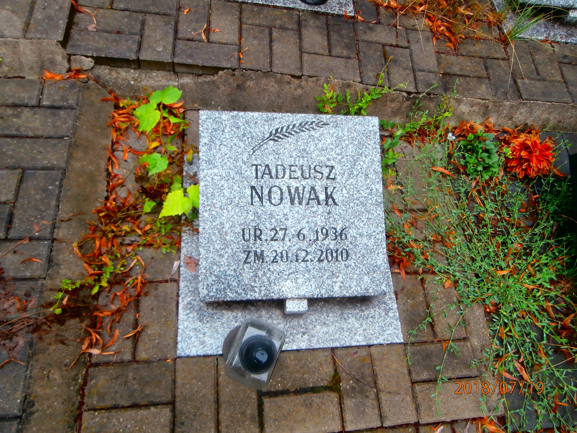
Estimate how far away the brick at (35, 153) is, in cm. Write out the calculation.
Opposite edges: (0, 152), (67, 154)
True size ~ 19.0 cm
Size in pixels = sqrt((67 - 0)**2 + (154 - 152)**2) = 67 px
Focal length ~ 400 px
Depth = focal length * true size / size in pixels = 400 * 19.0 / 67 = 113.4 cm
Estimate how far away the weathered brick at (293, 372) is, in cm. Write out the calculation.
Opposite edges: (262, 390), (330, 349)
True size ~ 21.0 cm
Size in pixels = sqrt((330 - 262)**2 + (390 - 349)**2) = 79 px
Depth = focal length * true size / size in pixels = 400 * 21.0 / 79 = 106.3 cm
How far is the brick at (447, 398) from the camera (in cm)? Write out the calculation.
Opposite edges: (416, 403), (481, 397)
True size ~ 17.8 cm
Size in pixels = sqrt((481 - 416)**2 + (403 - 397)**2) = 65 px
Depth = focal length * true size / size in pixels = 400 * 17.8 / 65 = 109.5 cm
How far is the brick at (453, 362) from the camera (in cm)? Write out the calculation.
Opposite edges: (410, 364), (473, 359)
True size ~ 18.2 cm
Size in pixels = sqrt((473 - 410)**2 + (364 - 359)**2) = 63 px
Depth = focal length * true size / size in pixels = 400 * 18.2 / 63 = 115.6 cm
